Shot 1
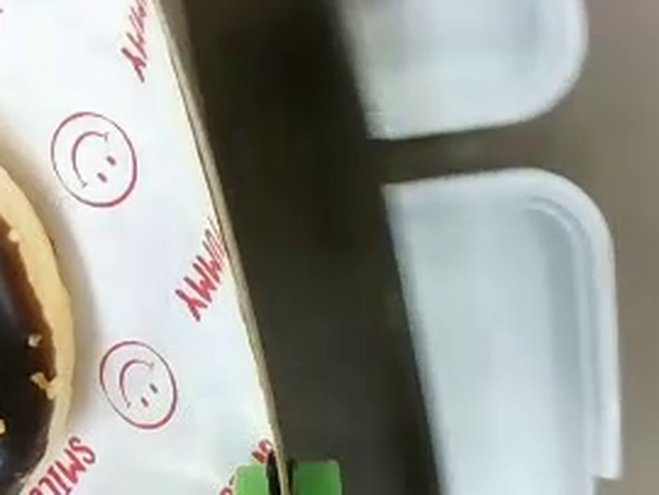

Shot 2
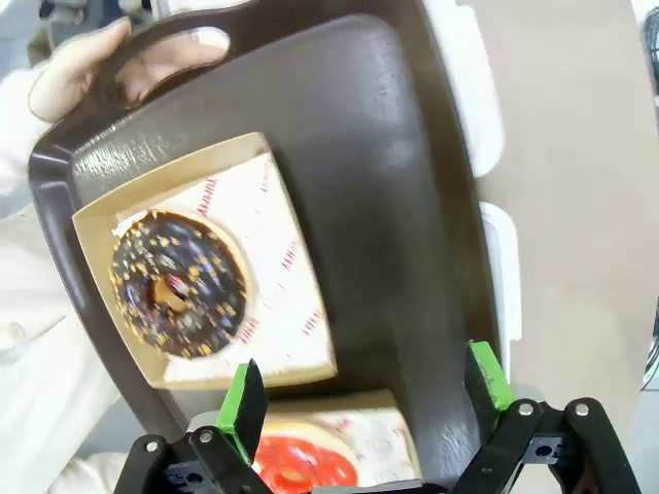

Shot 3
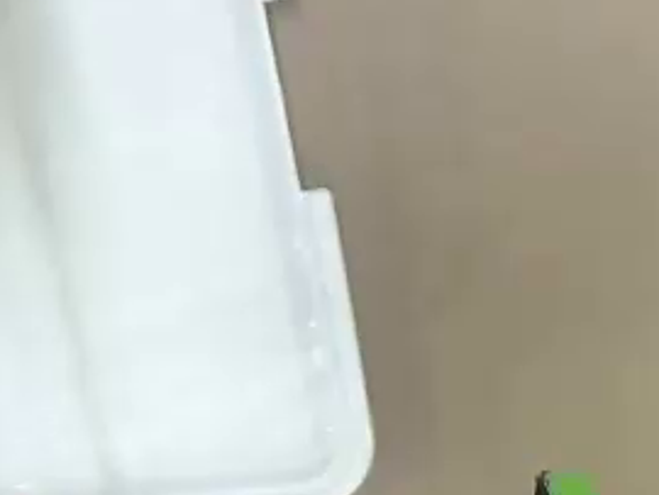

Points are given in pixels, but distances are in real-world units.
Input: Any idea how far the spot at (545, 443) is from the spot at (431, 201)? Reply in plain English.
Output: Straight line: 6.2 in.
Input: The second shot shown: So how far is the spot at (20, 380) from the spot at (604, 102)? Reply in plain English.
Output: That's roughly 30.0 in.
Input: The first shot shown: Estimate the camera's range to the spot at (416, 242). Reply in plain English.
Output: Estimated at 18.2 in.
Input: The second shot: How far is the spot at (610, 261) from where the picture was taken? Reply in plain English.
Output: Depth: 15.1 in.
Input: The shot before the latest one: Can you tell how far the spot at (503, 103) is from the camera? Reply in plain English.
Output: It's about 13.9 in away.
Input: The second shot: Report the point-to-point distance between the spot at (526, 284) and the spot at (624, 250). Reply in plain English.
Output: The distance is about 6.0 in.
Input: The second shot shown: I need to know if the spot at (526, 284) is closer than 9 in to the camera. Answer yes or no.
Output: No
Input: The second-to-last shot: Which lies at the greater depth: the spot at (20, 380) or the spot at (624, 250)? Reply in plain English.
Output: I'd go with the spot at (624, 250).
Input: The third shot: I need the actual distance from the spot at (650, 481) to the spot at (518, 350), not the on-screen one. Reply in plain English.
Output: Straight line: 4.8 in.
